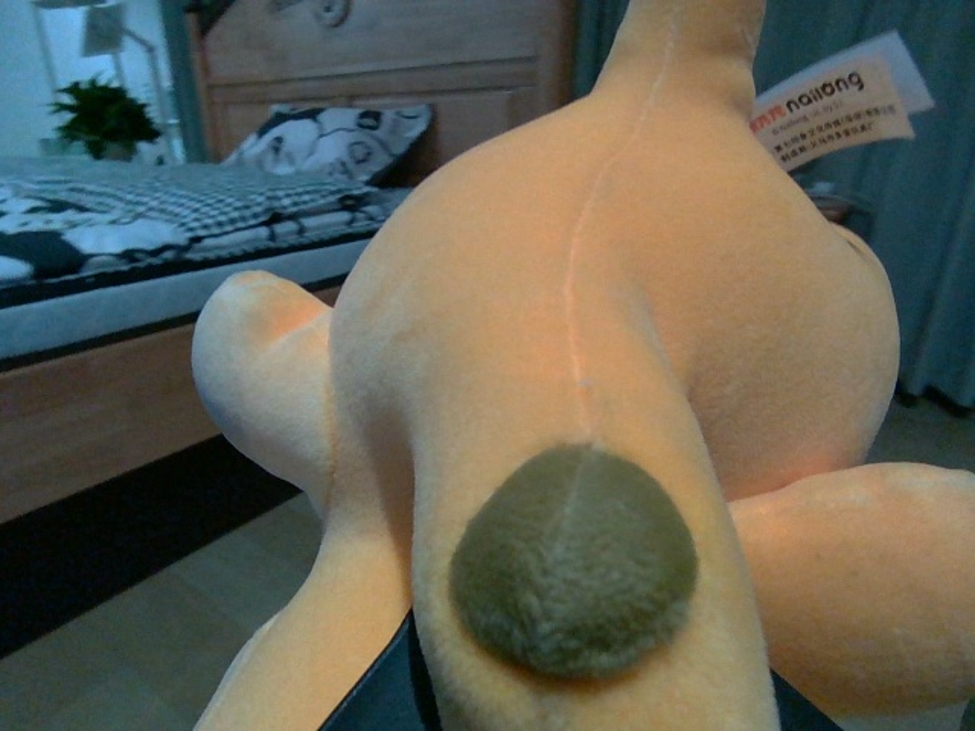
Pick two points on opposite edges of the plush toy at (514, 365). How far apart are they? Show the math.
Real size ≈ 15.5 cm
Edges: (194, 365), (896, 365)
Apparent size = 896 − 194 = 702 px
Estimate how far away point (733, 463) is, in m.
0.107
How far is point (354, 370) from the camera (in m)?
0.105
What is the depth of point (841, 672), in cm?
9.1
